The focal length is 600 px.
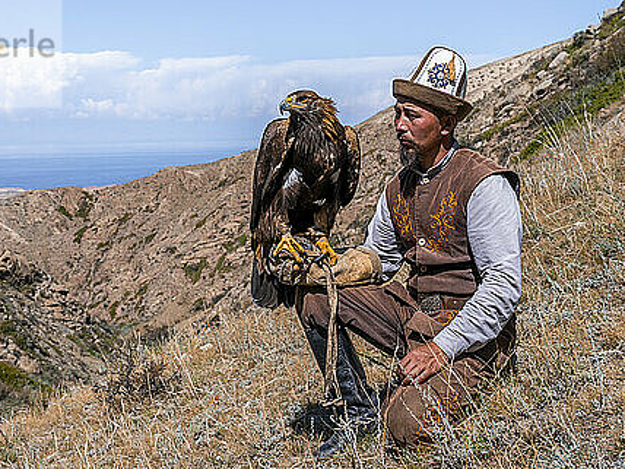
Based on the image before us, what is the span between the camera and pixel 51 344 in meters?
14.8

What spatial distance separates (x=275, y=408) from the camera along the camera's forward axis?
4195 mm

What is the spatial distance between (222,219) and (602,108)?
15913 mm

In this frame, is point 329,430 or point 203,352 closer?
point 329,430

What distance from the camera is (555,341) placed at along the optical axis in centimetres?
358

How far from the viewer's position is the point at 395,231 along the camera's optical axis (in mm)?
3166

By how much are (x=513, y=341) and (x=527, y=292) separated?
1926 millimetres

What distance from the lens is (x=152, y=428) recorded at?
4504mm

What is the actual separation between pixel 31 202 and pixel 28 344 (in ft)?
83.4

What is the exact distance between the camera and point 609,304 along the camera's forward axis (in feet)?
12.5

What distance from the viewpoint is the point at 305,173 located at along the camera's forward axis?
10.2ft

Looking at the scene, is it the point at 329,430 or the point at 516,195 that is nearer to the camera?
the point at 516,195

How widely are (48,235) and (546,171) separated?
32.2m

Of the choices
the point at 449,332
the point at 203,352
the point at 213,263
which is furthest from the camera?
the point at 213,263

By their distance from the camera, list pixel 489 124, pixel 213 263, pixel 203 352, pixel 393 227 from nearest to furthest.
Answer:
pixel 393 227
pixel 203 352
pixel 489 124
pixel 213 263

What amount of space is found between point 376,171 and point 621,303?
1697cm

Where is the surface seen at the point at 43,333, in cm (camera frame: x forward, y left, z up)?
(1513, 693, -255)

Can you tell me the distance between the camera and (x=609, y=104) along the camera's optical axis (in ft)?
38.0

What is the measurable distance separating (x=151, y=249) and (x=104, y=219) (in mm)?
8206

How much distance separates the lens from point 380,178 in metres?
19.7

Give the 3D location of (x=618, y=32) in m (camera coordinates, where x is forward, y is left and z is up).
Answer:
(16.65, -8.21, 5.42)

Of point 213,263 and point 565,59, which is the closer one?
point 565,59

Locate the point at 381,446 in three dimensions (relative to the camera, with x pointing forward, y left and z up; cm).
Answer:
(289, -33, -101)
